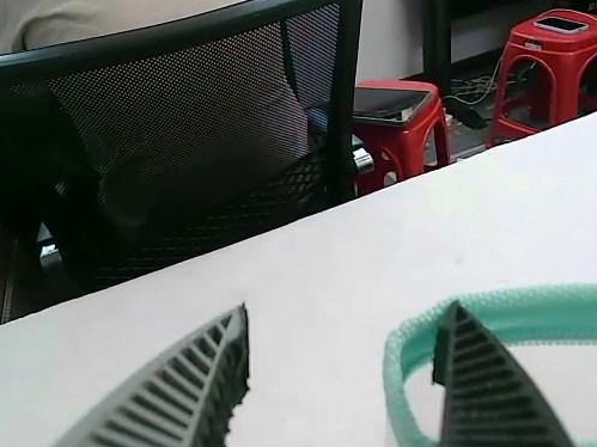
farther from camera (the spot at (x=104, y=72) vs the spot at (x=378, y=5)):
The spot at (x=378, y=5).
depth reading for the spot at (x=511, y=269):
37.6 cm.
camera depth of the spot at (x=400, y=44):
215.4 cm.
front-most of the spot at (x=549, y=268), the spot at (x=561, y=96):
The spot at (x=549, y=268).
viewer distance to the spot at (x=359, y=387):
32.3 cm.
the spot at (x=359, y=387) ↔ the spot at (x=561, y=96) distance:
147.9 cm.
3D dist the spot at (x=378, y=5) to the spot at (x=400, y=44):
18.0 cm.
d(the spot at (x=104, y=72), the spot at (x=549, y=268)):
46.0 cm.
